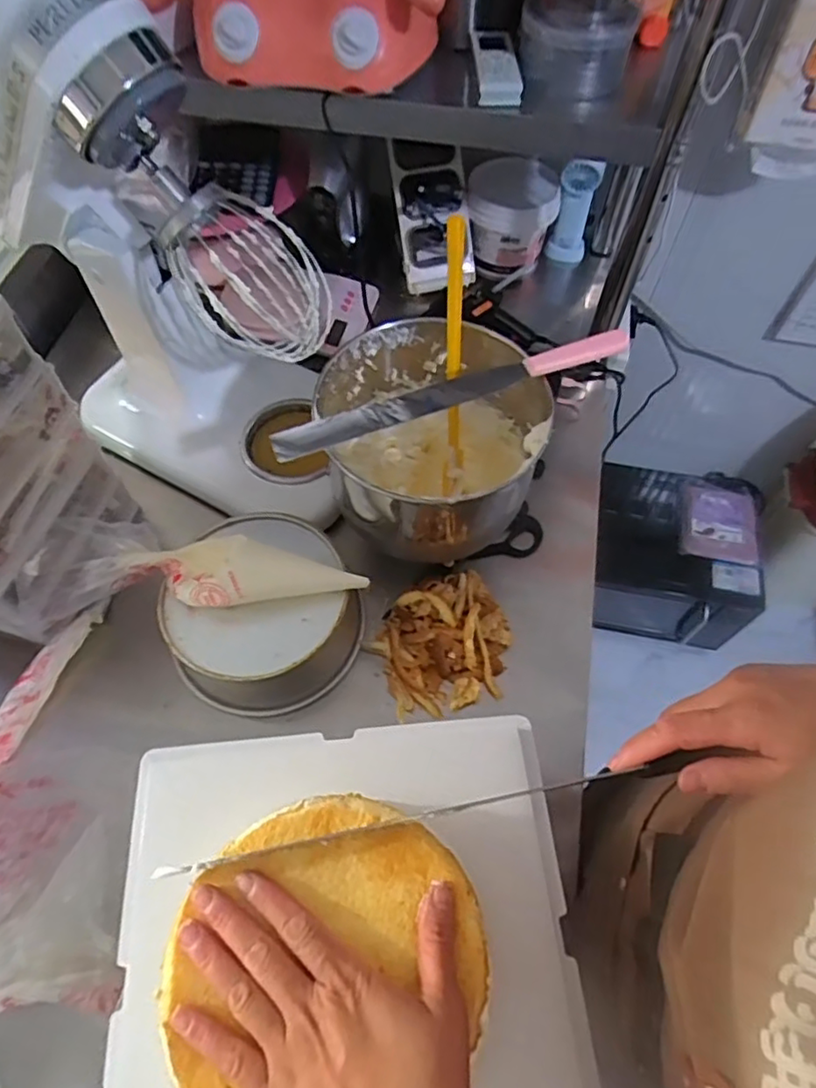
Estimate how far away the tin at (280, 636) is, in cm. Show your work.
Endpoints: (156, 615), (364, 615)
Physical span: about 21.8 cm
Span in pixels = 364 - 156 = 208 px
Focal length: about 620 px
Distance = focal length * physical span / span in pixels = 620 * 21.8 / 208 = 65.0 cm
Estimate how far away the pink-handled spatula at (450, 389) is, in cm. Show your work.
Endpoints: (273, 449), (629, 337)
Physical span: about 34.6 cm
Span in pixels = sqrt((629 - 273)^2 + (449 - 337)^2) = 373 px
Distance = focal length * physical span / span in pixels = 620 * 34.6 / 373 = 57.5 cm
